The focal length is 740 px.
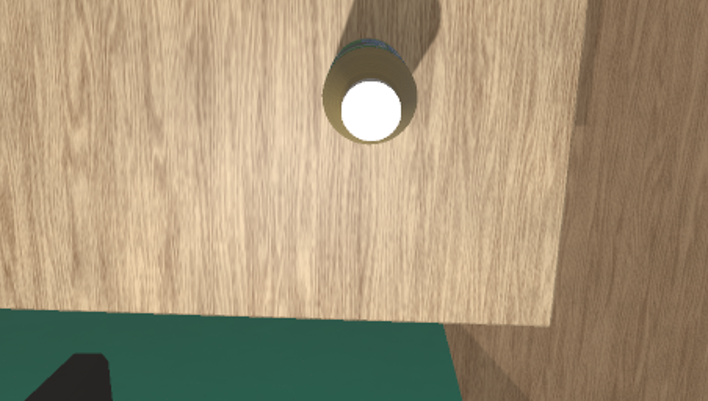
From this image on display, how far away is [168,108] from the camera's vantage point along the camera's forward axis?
54.2 centimetres

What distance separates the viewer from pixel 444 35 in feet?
1.73

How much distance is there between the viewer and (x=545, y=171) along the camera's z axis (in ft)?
1.81

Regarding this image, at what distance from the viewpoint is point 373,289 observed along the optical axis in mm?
578

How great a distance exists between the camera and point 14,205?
0.56 metres

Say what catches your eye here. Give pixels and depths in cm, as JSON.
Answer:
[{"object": "bottle", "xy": [368, 96], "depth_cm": 36.5}]
